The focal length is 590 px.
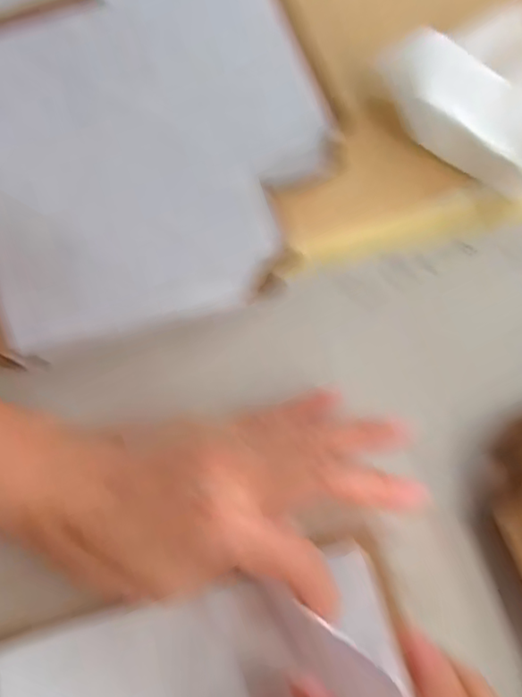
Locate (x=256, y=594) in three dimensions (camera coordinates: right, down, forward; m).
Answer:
(-0.002, 0.112, 0.274)

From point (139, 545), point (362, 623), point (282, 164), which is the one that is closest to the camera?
point (139, 545)

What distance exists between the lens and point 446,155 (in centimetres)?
31.9

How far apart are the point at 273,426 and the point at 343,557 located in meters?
0.07

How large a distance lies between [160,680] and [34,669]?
0.187ft

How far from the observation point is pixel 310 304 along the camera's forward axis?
30.4cm

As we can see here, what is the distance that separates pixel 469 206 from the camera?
1.062ft

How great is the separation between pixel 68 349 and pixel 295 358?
112 millimetres

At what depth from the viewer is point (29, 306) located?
10.86 inches

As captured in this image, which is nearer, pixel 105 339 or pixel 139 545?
pixel 139 545

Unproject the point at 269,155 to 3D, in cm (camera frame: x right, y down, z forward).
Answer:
(0.4, -9.9, 30.1)

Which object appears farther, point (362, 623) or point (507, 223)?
point (507, 223)

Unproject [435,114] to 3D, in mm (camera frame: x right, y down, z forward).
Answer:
(91, -122, 308)

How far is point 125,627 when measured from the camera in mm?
273

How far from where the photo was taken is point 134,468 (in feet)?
0.79

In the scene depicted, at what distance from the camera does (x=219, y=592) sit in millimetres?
275

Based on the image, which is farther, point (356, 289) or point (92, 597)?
point (356, 289)

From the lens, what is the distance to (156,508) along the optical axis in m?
0.23

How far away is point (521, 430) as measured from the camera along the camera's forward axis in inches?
11.32

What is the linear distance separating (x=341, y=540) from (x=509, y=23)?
0.28m

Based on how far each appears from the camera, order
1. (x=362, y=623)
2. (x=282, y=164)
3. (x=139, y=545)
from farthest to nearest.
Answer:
(x=282, y=164) > (x=362, y=623) > (x=139, y=545)

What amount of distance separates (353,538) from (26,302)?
0.626ft
